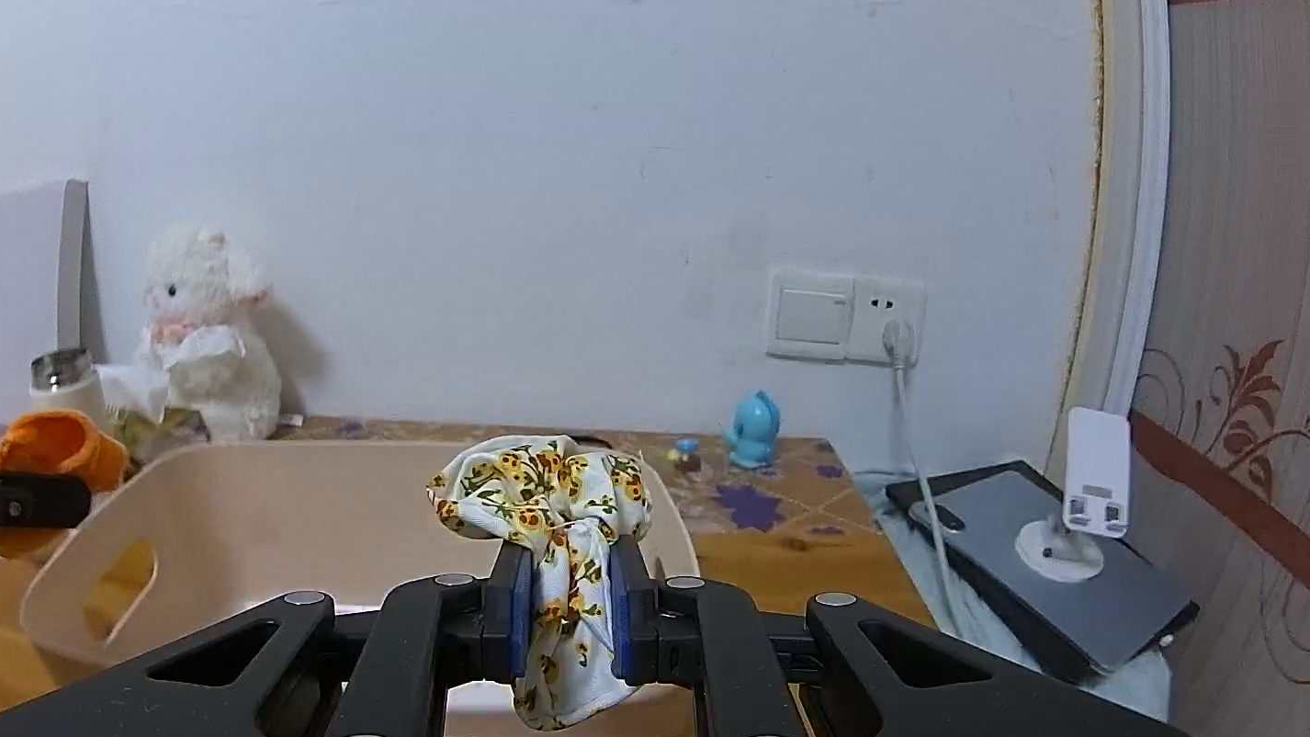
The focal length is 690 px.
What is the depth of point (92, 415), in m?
0.437
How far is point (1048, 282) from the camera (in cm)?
62.0
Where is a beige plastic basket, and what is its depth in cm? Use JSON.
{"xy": [241, 527], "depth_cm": 39.1}
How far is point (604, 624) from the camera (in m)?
0.126
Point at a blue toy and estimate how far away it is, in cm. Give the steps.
Location: (756, 418)
Endpoints: (743, 466), (760, 390)
Span in the image = sqrt((760 - 743)^2 + (466 - 390)^2) = 78 px
Actual span: about 7.3 cm
Distance from the camera = focal length * actual span / span in the image = 690 * 7.3 / 78 = 64.6 cm
